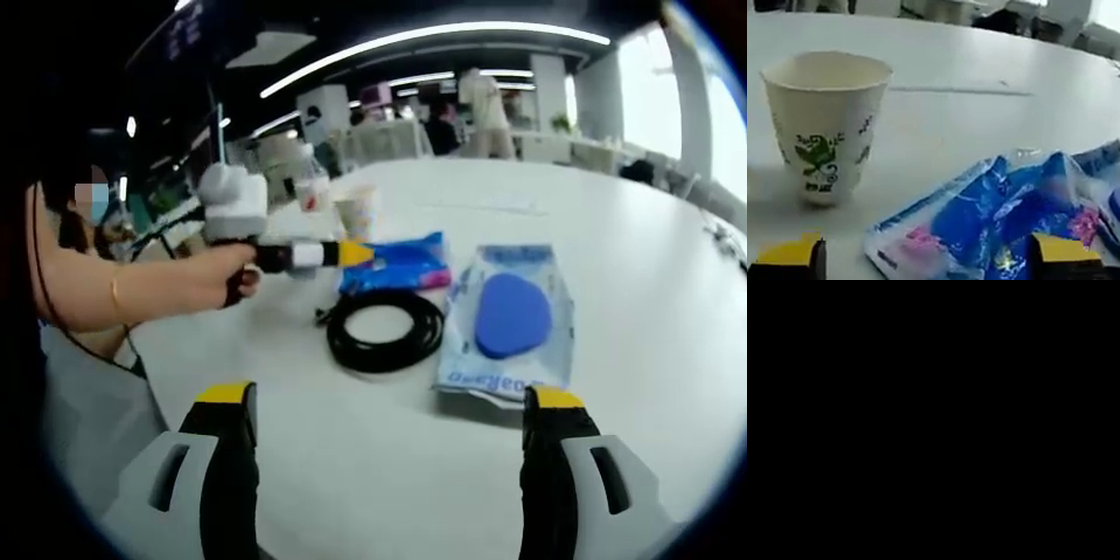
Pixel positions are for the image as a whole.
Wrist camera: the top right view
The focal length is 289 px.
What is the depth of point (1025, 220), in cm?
15.2
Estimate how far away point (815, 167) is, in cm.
15.0
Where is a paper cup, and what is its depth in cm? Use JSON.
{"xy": [826, 124], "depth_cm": 13.8}
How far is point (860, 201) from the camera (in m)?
0.178
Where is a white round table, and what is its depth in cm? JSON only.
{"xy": [997, 77], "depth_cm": 48.3}
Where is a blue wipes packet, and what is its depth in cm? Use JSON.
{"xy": [997, 246], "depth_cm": 13.2}
